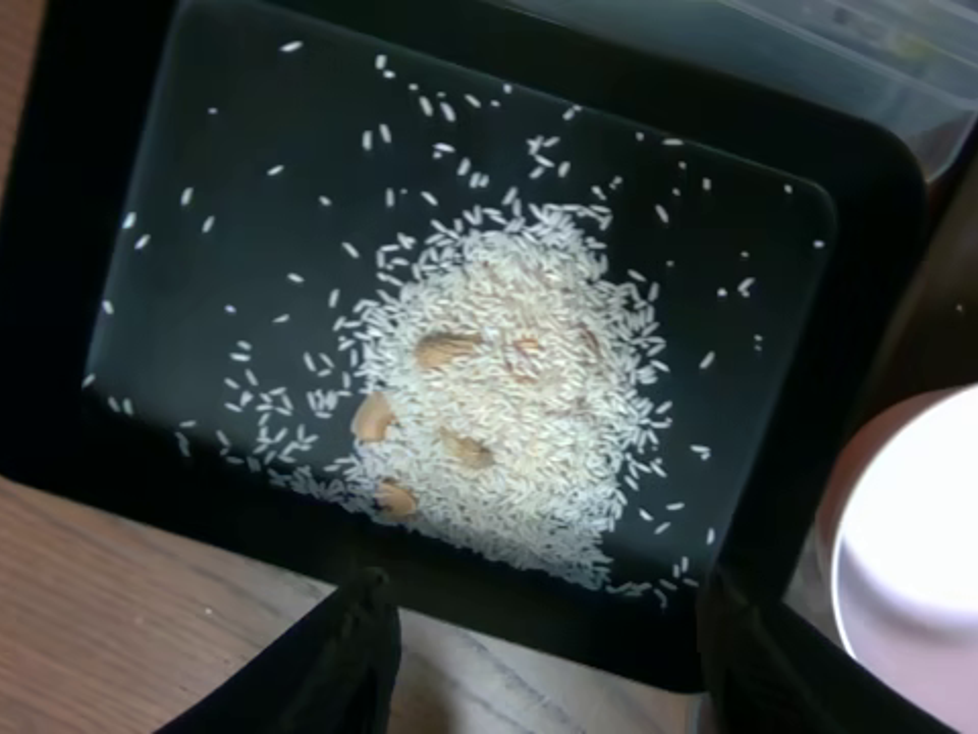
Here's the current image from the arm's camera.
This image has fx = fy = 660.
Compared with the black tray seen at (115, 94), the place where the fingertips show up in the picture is lower.
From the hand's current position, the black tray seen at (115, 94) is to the left.
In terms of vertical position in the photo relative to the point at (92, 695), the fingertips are further up.
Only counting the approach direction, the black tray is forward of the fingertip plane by 169 millimetres.
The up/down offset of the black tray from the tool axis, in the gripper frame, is 58 millimetres up.
